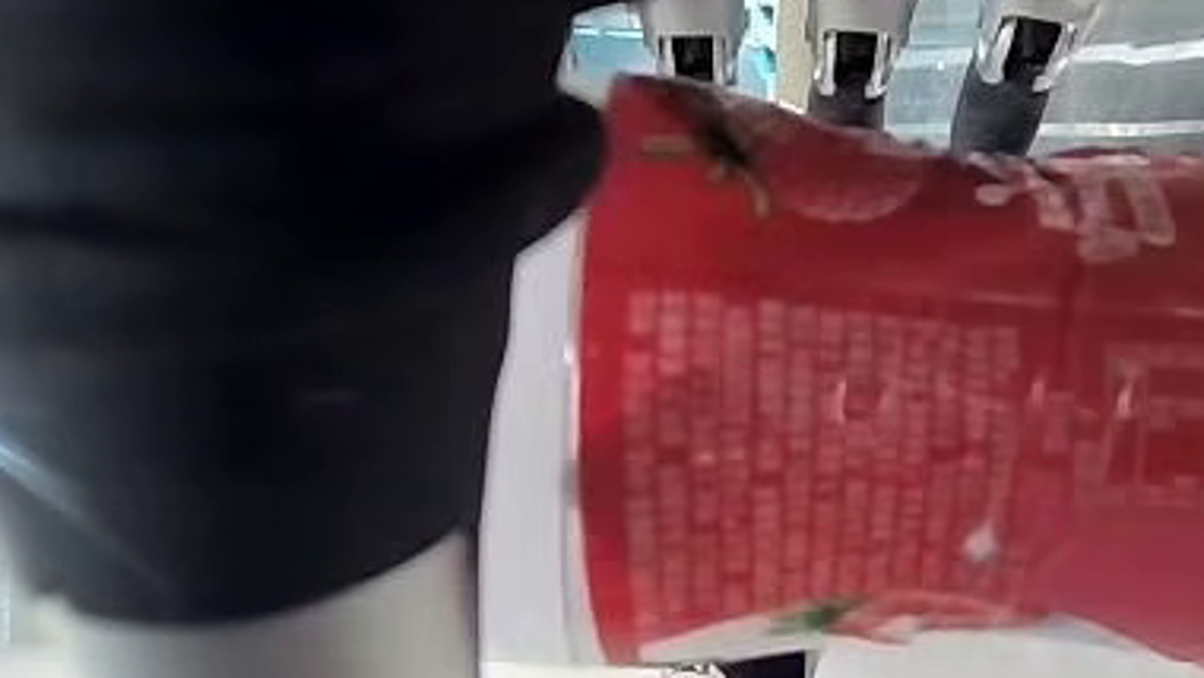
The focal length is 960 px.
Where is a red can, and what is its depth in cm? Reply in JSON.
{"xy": [904, 388], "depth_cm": 8.8}
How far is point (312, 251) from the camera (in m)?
0.052
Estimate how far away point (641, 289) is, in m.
0.085
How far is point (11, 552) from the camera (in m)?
0.056
